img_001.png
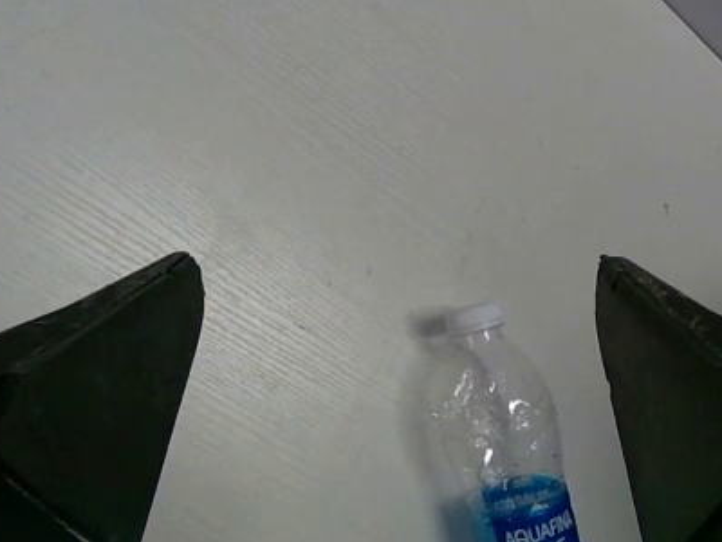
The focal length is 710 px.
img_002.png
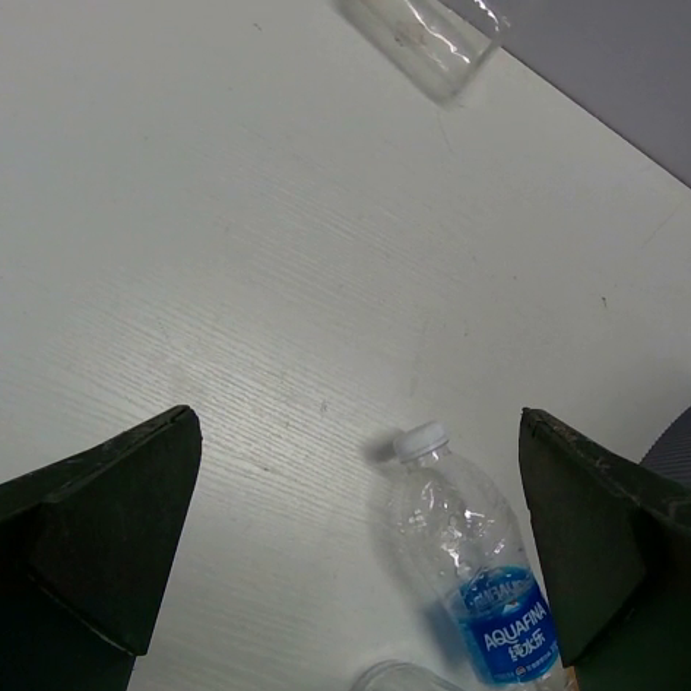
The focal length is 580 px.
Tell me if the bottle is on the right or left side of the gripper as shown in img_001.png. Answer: Right.
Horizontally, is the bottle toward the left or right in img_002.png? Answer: Right.
